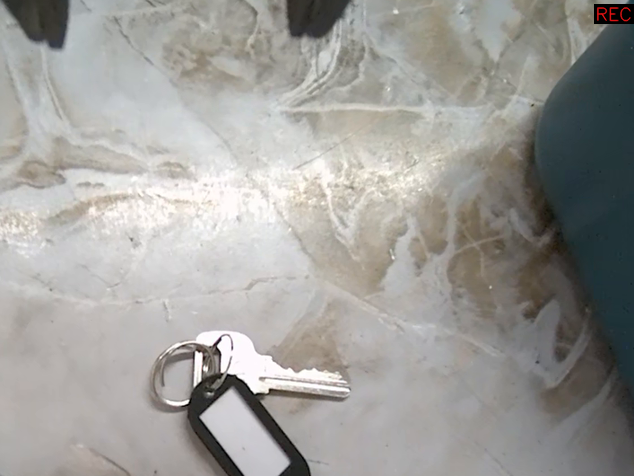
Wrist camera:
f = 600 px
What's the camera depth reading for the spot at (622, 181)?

21.3 centimeters.

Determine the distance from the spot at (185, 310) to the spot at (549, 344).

12.9 centimeters.

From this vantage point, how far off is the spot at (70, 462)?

16.6 centimeters.

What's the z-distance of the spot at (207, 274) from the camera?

20.4 centimeters.

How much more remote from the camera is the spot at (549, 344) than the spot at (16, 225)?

4.5 centimeters.

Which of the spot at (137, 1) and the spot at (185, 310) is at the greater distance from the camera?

The spot at (137, 1).

